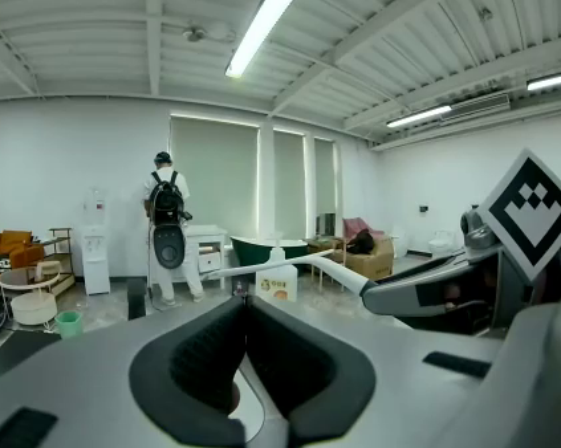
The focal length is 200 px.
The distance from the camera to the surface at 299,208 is 13.7 feet.
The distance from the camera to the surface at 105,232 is 6.4 feet.
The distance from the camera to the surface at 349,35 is 5.5 feet.
